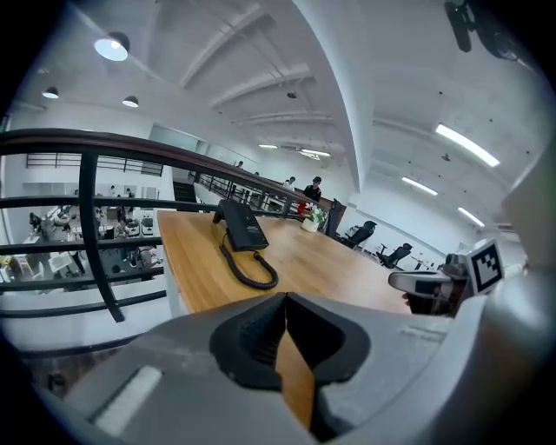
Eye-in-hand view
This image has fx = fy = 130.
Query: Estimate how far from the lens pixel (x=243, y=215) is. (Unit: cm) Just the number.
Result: 42.5
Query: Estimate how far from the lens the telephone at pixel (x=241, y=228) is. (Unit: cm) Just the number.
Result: 38.0
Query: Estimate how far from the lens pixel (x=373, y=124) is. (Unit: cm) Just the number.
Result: 234.0
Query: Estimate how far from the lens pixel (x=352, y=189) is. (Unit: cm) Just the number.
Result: 475.3
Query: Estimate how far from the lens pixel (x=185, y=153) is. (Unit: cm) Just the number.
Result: 41.4
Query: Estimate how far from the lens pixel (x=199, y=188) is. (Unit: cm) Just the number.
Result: 486.0
